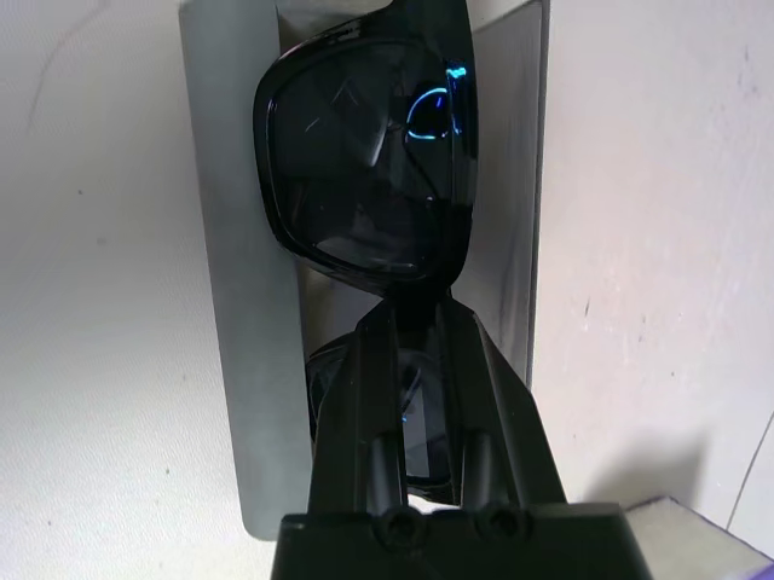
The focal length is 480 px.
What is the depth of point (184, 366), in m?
0.152
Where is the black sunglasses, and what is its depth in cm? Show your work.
Location: (369, 181)
Edge pixels: (255, 148), (477, 148)
Apparent span = 477 - 255 = 222 px
Actual span ≈ 5.4 cm
Depth = focal length × actual span / apparent span = 480 × 5.4 / 222 = 11.7 cm
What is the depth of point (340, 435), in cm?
8.5
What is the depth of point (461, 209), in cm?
11.7
